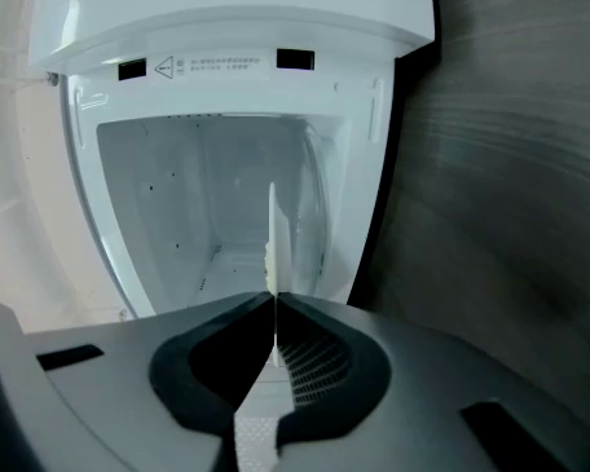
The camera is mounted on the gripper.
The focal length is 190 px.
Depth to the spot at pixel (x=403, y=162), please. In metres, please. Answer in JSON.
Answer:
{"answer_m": 0.136}
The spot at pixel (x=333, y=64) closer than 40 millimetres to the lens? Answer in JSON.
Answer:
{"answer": false}
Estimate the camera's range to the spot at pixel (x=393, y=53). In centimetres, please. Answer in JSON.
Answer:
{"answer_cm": 8.2}
